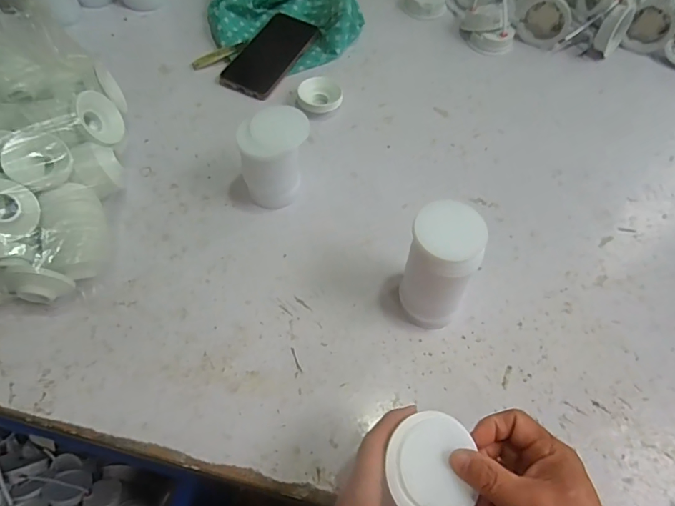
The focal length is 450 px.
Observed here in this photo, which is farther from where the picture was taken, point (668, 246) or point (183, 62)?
point (183, 62)

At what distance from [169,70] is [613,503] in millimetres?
702

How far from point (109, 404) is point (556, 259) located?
46.7cm

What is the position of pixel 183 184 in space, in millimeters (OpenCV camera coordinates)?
(-180, -80, 521)

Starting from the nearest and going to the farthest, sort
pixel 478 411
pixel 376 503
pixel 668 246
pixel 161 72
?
pixel 376 503, pixel 478 411, pixel 668 246, pixel 161 72

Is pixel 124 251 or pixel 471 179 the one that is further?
pixel 471 179

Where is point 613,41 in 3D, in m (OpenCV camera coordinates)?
(0.407, -0.311, 0.657)

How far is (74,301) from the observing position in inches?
17.04

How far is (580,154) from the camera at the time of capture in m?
0.57

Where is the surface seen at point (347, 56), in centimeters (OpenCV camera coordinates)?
(1.5, -28.7, 65.2)

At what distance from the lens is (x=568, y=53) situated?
2.228 ft

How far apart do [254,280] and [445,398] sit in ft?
0.72

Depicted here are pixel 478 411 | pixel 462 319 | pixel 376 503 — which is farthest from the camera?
pixel 462 319

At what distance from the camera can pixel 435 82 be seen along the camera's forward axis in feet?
2.07

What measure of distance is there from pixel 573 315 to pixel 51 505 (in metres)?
0.84

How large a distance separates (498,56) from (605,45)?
0.15 meters

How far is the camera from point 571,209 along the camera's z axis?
52.5cm

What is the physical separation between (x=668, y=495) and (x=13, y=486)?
3.091ft

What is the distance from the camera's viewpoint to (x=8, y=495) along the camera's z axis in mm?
743

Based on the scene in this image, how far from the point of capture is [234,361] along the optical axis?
41.6 centimetres

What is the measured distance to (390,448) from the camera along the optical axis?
0.30 meters

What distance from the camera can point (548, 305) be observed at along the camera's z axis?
45.6cm
